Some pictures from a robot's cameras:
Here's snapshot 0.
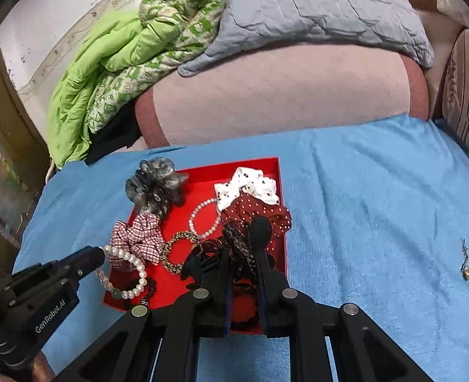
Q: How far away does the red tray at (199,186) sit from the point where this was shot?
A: Somewhere near 0.34 m.
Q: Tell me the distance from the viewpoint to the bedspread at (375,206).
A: I'd estimate 0.23 m.
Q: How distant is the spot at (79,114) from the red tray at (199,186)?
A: It comes to 0.52 m.
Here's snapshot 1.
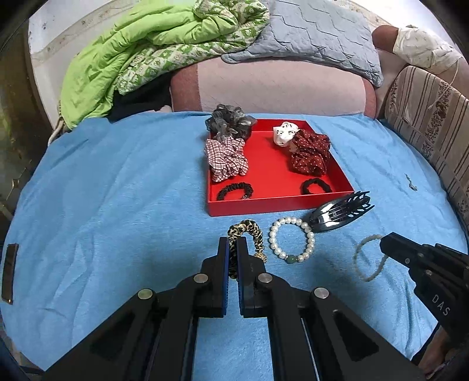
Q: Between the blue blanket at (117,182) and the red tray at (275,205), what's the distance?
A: Just about 0.30 m.
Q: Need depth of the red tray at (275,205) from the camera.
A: That's 0.26 m.
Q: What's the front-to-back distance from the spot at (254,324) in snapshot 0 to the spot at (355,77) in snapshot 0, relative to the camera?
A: Roughly 0.15 m.
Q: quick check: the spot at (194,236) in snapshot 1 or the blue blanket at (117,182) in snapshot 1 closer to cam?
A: Should be the spot at (194,236) in snapshot 1.
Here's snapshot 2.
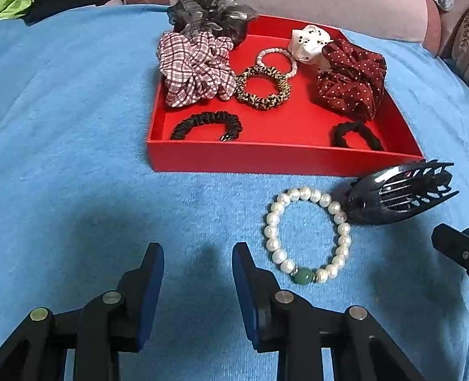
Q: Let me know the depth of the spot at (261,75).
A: 0.25 m.
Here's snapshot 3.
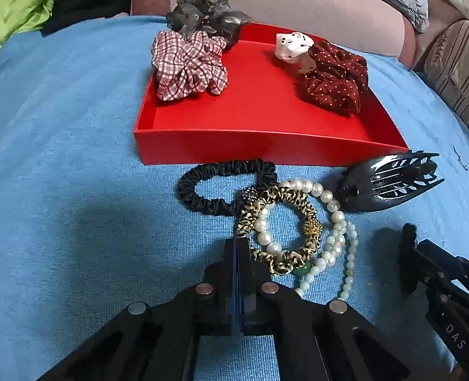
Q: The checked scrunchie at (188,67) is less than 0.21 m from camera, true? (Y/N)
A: Y
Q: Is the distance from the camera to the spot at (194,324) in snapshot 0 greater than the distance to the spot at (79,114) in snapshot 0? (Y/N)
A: N
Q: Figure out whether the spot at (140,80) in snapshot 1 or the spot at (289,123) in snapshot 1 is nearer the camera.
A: The spot at (289,123) in snapshot 1 sits closer.
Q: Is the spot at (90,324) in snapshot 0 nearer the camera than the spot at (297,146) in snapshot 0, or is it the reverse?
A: The spot at (90,324) in snapshot 0 is closer to the camera.
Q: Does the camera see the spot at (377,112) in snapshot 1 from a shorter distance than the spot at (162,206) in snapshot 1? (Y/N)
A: N
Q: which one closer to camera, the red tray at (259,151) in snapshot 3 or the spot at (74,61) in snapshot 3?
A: the red tray at (259,151) in snapshot 3
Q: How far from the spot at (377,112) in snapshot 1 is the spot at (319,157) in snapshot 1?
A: It comes to 0.61 m.
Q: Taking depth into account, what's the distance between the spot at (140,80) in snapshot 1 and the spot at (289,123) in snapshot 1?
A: About 0.47 m, straight-line.
